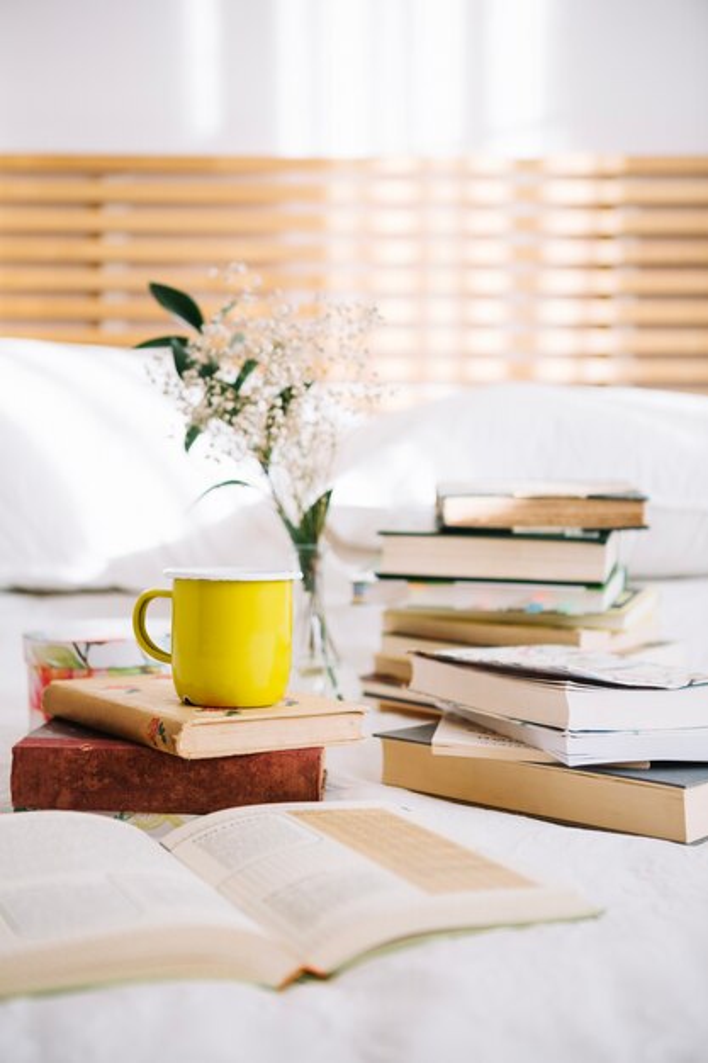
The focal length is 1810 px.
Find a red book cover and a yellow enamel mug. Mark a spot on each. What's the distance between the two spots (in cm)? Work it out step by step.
Red book cover: pixel (150, 775), depth ≈ 106.4 cm
Yellow enamel mug: pixel (224, 635), depth ≈ 109.9 cm
Gap across the image ≈ 9.0 cm
Depth gap = 109.9 - 106.4 = 3.5 cm
Straight-line distance = √(gap across the image² + depth gap²) = √(9.0² + 3.5²) = 9.7 cm
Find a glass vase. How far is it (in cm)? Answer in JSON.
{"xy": [313, 630], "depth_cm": 141.2}
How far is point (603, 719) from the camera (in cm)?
107.2
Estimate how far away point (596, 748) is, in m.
1.071
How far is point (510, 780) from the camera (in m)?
1.110
